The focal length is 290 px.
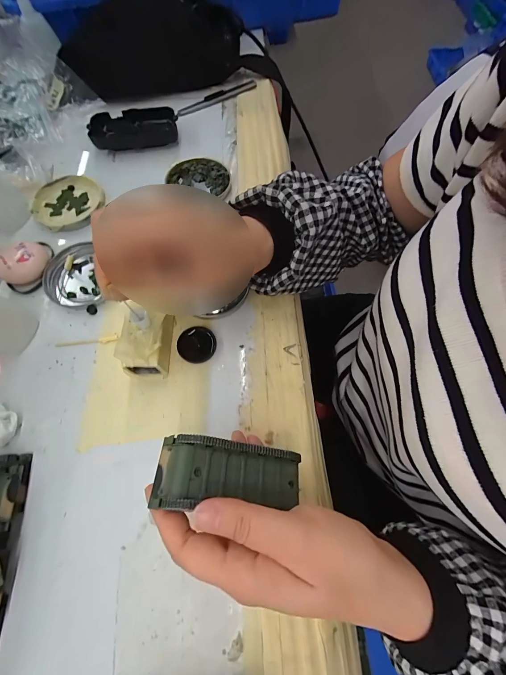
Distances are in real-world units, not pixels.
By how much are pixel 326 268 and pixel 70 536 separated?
31.3 centimetres

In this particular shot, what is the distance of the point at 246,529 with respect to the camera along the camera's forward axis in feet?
0.495

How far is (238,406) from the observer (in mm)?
256

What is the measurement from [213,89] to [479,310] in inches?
19.17

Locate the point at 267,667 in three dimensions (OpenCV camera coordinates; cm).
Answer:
(1.0, 21.1, 18.5)

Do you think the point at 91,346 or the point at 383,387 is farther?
the point at 91,346

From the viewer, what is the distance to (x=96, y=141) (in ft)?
1.205

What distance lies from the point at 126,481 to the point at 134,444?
2.8 centimetres

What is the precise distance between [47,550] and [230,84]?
601 millimetres

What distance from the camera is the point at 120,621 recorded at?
0.656ft

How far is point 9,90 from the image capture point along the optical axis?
38.4 centimetres

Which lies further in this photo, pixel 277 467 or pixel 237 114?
pixel 237 114

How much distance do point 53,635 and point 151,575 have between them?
72mm

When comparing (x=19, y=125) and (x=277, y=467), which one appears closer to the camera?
(x=277, y=467)

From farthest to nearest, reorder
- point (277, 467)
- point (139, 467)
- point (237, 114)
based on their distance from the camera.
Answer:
point (237, 114), point (139, 467), point (277, 467)

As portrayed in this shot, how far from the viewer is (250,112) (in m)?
0.410

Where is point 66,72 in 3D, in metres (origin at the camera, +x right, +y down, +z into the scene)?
(-0.257, -0.364, 0.398)

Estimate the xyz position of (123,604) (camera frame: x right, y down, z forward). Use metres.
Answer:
(-0.091, 0.188, 0.204)

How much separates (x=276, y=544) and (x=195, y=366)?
16.0 centimetres

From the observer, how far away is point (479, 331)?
6.66 inches

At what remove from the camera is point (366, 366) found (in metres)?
0.292

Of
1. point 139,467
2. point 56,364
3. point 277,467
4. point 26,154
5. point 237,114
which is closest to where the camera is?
point 277,467

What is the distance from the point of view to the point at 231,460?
197 mm
